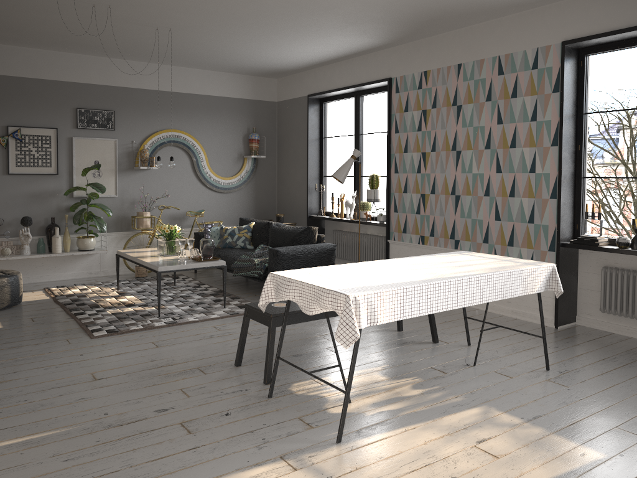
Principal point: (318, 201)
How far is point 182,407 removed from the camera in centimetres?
329

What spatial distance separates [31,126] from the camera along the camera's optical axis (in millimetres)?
7034

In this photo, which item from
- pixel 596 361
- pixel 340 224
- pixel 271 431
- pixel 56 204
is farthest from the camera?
pixel 340 224

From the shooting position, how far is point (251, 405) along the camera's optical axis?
131 inches

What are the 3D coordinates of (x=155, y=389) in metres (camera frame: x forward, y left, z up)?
(3.57, 1.05, -1.22)

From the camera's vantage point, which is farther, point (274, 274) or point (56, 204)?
point (56, 204)

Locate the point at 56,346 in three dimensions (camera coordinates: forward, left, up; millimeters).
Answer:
(4437, 2109, -1173)

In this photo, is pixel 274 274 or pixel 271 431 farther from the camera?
pixel 274 274

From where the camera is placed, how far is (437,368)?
4.00 meters

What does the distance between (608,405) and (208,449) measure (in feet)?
7.88

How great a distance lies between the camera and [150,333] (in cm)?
483

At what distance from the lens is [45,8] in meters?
5.33

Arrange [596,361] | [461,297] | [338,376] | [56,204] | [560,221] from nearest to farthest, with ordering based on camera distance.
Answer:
[461,297], [338,376], [596,361], [560,221], [56,204]

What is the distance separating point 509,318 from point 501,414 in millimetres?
2342

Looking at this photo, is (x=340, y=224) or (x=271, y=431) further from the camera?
(x=340, y=224)

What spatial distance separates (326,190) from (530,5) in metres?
4.25

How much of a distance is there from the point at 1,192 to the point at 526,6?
21.0ft

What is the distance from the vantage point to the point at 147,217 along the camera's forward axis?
301 inches

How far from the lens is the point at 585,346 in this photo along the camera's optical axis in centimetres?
455

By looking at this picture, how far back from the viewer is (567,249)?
16.8 feet

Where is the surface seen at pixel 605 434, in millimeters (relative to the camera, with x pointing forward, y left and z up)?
(2991, -1560, -1264)

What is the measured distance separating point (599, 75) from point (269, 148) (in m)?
33.5

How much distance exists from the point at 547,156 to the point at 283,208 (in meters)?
4.74
